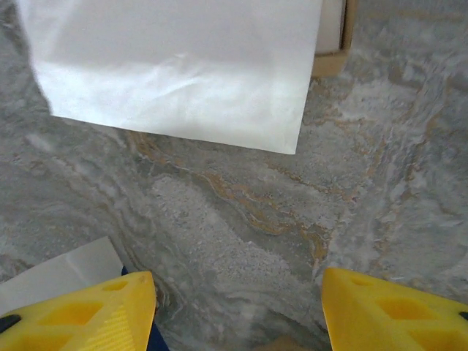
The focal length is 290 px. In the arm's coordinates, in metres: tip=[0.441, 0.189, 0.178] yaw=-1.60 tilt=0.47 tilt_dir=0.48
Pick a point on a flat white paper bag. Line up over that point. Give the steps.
Flat white paper bag: pixel (175, 66)
Spot straight below the gripper: (279, 209)
Error right in the picture ≈ -0.061 m
Error up in the picture ≈ 0.104 m
Picture right, in the arm's axes = (cos(yaw), sin(yaw)) = (cos(-1.60), sin(-1.60)) = (-0.029, -1.000)
Picture up, in the arm's axes = (-sin(yaw), cos(yaw)) = (1.000, -0.029)
Move = error right · picture right + error up · picture up = -0.061 · (-0.029, -1.000) + 0.104 · (1.000, -0.029) = (0.106, 0.058) m
Target = tip + move = (0.441, 0.189) + (0.106, 0.058) = (0.547, 0.247) m
Length of the move = √(0.106² + 0.058²) = 0.121 m
Already lined up (within 0.02 m)? 0.121 ≥ 0.02, so no
